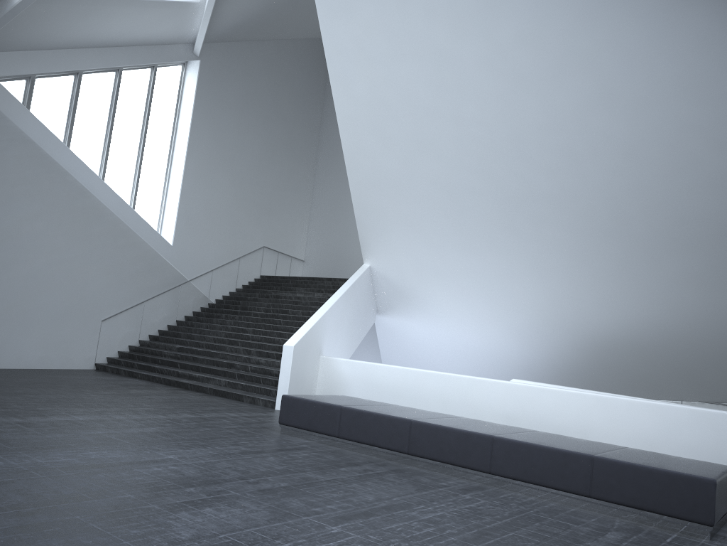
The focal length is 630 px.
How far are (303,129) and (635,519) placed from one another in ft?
72.4

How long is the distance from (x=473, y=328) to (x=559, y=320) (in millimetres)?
2985

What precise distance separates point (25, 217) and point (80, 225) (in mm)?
1582

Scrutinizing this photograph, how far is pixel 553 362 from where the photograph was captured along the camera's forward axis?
15473mm

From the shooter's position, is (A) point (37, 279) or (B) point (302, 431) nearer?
(B) point (302, 431)

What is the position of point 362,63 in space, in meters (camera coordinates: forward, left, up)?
(12.77, 0.02, 4.24)

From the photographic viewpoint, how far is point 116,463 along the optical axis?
245 inches

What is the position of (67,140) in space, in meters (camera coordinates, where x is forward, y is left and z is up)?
(15.71, 7.39, 3.30)

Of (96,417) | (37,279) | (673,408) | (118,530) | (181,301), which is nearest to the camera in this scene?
(118,530)

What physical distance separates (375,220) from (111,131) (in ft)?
24.8

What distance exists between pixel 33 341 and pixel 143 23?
27.0 ft

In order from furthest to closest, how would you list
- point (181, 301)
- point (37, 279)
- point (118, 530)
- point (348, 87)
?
point (181, 301)
point (37, 279)
point (348, 87)
point (118, 530)

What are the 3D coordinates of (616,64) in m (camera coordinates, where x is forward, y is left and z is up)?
(9.35, -3.76, 3.09)

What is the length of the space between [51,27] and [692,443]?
47.9 feet

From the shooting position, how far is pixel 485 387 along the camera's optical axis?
11578 millimetres

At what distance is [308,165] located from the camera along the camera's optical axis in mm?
26701

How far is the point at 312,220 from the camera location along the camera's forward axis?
88.6 feet

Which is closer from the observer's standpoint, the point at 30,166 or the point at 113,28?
the point at 30,166

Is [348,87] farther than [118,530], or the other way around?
[348,87]

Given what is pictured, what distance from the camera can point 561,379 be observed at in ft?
51.6

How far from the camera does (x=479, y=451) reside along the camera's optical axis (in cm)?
741

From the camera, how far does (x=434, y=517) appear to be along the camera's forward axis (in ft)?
18.3

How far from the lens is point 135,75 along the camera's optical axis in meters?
17.9
